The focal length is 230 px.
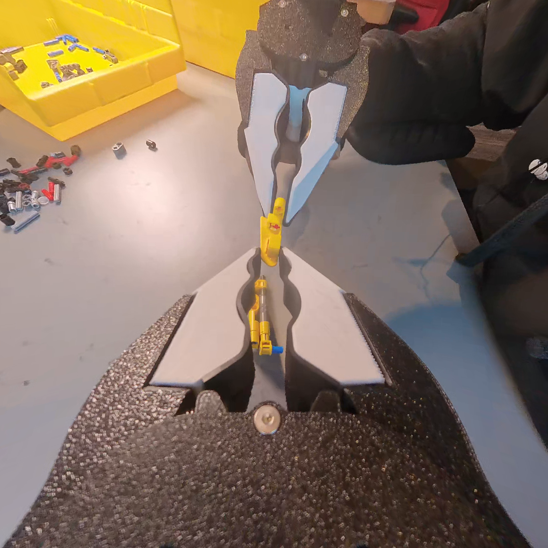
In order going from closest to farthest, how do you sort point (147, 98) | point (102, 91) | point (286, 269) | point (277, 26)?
point (286, 269)
point (277, 26)
point (102, 91)
point (147, 98)

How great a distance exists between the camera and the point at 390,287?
0.688ft

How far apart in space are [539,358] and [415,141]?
0.27 meters

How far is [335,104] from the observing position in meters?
0.16

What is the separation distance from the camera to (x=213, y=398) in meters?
0.06

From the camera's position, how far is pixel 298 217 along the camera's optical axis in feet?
0.80

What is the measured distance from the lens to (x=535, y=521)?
137 millimetres

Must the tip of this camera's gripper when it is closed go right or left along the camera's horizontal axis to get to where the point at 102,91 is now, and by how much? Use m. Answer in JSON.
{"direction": "left", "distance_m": 0.195}

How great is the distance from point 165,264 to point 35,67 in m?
0.42

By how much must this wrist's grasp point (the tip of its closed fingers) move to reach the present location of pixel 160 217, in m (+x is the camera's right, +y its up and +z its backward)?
(-0.113, 0.042, -0.076)

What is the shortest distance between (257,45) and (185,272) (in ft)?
0.58

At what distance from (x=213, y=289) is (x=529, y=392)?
0.738 feet

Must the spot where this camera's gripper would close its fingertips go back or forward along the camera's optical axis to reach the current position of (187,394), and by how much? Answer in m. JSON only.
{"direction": "back", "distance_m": 0.092}

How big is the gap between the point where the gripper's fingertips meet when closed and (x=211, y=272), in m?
0.08

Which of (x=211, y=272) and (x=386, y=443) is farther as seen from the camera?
(x=211, y=272)

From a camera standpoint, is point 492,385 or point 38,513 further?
point 492,385

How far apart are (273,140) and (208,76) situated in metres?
0.34

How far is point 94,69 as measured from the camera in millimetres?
355

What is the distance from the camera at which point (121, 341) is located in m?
0.17

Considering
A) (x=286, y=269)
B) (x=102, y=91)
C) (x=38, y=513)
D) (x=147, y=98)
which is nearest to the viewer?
(x=38, y=513)

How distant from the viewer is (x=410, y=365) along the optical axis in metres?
0.07

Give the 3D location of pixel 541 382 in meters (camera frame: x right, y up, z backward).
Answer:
(0.177, -0.072, -0.152)

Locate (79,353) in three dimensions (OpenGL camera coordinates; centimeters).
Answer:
(-13.8, -5.7, -16.3)

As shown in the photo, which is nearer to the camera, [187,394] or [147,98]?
[187,394]

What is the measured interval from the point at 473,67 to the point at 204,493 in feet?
1.40

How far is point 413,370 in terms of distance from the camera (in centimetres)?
6.7

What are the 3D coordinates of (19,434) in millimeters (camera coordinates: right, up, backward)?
(-153, -97, -138)
